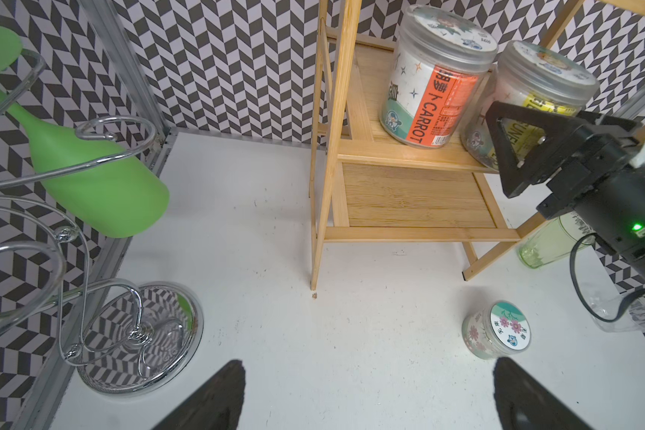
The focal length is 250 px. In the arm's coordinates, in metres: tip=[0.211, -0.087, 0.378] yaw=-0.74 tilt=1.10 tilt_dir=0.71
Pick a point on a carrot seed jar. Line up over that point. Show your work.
Carrot seed jar: at (446, 51)
Spot straight below the gripper: (303, 400)
Gap right in the picture ≈ 0.061 m
Gap up in the picture ≈ 0.194 m
Picture right, in the arm's axes = (cos(yaw), sin(yaw)) = (cos(-0.74), sin(-0.74)) = (0.738, -0.674)
Picture up, in the arm's axes = (-sin(yaw), cos(yaw)) = (0.674, 0.738)
Move = gap right × picture right + gap up × picture up = 0.061 × (0.738, -0.674) + 0.194 × (0.674, 0.738) = (0.176, 0.102) m
Goal = tip + move = (0.211, -0.087) + (0.176, 0.102) = (0.387, 0.015) m
Distance to move = √(0.176² + 0.102²) = 0.203 m
Lined up before the move (within 0.02 m)? 0.203 ≥ 0.02, so no
